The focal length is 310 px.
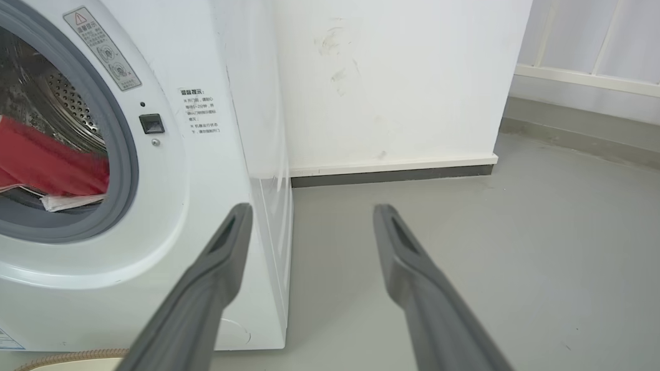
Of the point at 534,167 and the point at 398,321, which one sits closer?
the point at 398,321

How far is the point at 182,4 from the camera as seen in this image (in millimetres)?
254

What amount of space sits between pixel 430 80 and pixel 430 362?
0.94 meters

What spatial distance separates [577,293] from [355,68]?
75.9cm

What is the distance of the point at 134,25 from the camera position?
259 mm

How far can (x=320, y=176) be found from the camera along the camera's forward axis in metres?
1.06

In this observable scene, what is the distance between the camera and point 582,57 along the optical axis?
4.043 feet

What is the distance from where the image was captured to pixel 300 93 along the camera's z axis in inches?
35.42

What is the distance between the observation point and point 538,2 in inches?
47.66

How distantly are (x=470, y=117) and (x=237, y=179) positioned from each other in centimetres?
84.7

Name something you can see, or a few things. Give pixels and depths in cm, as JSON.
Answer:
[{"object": "white wall", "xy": [397, 67], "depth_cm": 88.0}]

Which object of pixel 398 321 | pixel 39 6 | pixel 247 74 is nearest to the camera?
pixel 39 6

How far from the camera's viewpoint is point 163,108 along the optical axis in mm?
318

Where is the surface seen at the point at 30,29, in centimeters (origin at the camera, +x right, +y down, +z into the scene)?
(-28.5, -14.9, 26.6)

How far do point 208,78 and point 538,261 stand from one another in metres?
0.84

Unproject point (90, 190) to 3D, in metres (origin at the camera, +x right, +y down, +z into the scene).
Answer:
(-0.371, 0.007, 0.447)

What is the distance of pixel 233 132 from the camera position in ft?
1.05

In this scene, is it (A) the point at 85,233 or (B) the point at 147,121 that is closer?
(B) the point at 147,121
